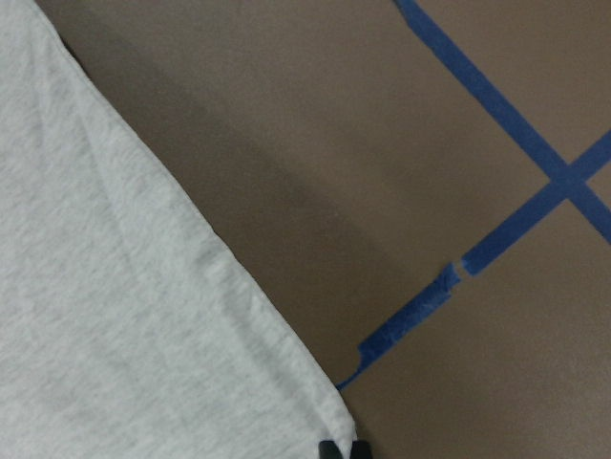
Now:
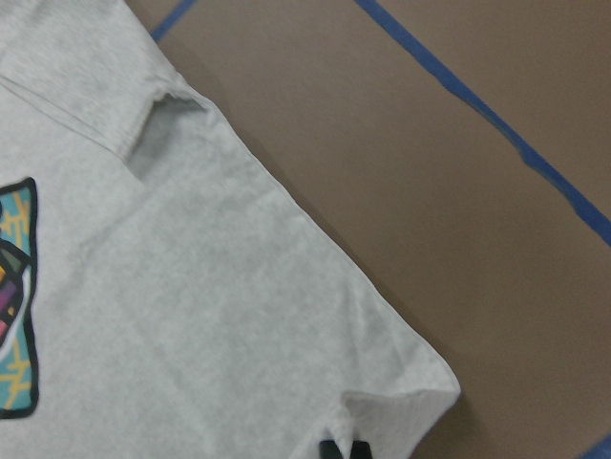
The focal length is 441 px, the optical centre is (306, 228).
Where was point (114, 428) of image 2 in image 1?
out of view
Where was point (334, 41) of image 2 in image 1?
out of view
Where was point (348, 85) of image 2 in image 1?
out of view
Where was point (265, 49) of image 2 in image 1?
out of view
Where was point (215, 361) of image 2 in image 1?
out of view
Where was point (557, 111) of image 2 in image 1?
out of view
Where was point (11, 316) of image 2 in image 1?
out of view
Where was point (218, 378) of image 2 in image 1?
out of view
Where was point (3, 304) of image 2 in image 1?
out of view
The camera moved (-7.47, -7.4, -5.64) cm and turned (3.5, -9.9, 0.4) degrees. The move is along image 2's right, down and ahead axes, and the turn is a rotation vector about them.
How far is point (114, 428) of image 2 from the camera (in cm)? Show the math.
Match in image 1: out of view, so can't triangulate
Depth ≈ 29.0 cm
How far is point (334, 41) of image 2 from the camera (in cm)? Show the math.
Match in image 1: out of view, so can't triangulate
Depth ≈ 30.7 cm
